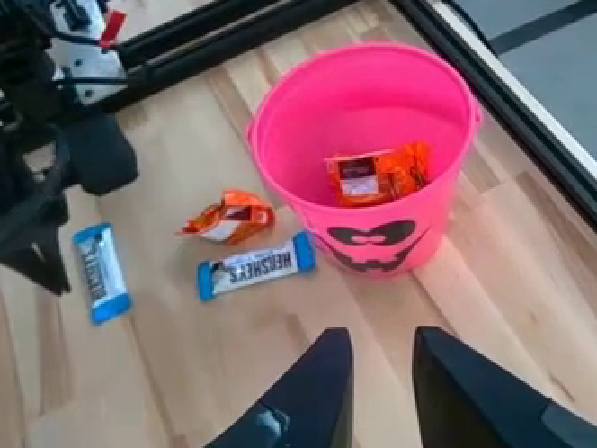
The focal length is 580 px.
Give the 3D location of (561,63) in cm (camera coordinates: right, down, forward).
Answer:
(73.8, -44.7, 161.1)

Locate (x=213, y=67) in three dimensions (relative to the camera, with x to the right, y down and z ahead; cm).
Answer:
(-8.7, -16.0, 62.3)

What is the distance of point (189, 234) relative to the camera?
48.8 centimetres

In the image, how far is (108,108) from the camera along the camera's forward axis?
61.3 centimetres

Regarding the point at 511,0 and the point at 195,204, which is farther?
the point at 511,0

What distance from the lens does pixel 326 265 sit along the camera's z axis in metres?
0.463

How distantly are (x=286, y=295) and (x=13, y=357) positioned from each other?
22.8 centimetres

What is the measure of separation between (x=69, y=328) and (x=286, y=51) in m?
0.339

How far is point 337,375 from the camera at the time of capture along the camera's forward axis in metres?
0.082

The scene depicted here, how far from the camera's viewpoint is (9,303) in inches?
20.19

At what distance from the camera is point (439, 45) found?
562 mm

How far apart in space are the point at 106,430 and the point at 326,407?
15.93 inches

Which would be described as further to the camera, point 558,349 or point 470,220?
point 470,220

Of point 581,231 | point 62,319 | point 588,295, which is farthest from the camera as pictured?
point 62,319

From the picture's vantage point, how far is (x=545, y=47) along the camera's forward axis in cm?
165.8

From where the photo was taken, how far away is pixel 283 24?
2.039ft

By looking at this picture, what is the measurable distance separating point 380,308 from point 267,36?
0.333m

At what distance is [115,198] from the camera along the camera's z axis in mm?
552

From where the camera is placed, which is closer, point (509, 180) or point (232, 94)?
point (509, 180)

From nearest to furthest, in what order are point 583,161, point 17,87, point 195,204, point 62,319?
1. point 583,161
2. point 62,319
3. point 195,204
4. point 17,87

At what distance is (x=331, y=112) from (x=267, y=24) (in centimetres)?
21.0

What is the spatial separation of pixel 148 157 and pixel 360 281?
0.820 ft

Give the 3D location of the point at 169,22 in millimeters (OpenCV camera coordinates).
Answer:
(-135, -213, 646)
